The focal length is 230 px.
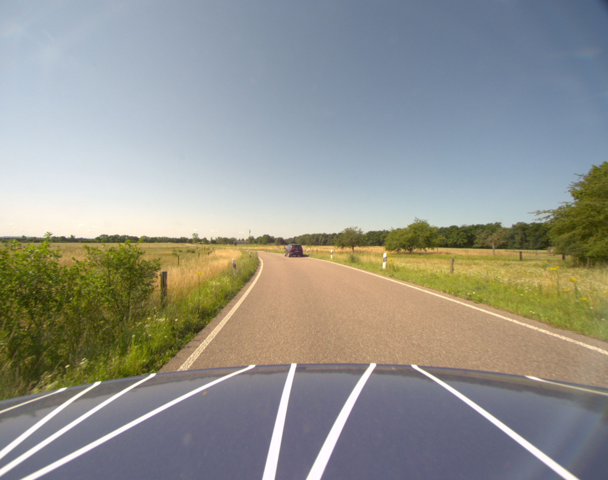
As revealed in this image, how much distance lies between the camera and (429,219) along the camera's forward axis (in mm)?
50026

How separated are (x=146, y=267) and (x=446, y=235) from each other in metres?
55.3

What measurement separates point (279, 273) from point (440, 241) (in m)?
45.6

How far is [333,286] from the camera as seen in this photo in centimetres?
878

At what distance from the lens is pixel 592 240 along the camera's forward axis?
20.9 metres

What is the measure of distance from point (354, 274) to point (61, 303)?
35.4ft

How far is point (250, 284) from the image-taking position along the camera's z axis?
392 inches

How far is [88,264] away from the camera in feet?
14.5

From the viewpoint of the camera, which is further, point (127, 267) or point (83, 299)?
point (127, 267)

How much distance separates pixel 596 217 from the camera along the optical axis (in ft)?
70.8

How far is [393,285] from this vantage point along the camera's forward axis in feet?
29.2

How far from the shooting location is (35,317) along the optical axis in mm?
3083

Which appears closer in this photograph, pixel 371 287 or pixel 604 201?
pixel 371 287

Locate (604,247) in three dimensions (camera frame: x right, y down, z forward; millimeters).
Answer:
(22216, 564, 18230)

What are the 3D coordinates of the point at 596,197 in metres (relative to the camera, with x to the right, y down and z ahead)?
(27.24, -3.92, 23.10)

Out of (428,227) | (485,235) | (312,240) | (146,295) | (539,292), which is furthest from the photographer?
(312,240)

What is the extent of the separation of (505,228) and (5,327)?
2237 inches

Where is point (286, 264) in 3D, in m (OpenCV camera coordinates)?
(-1.37, 1.98, 19.13)

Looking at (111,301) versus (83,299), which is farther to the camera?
(111,301)

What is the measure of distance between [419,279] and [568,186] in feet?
98.3

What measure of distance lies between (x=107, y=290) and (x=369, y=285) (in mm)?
7846

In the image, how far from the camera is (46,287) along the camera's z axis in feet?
10.7

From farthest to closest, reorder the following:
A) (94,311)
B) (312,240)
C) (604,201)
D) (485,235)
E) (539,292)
(312,240) → (485,235) → (604,201) → (539,292) → (94,311)
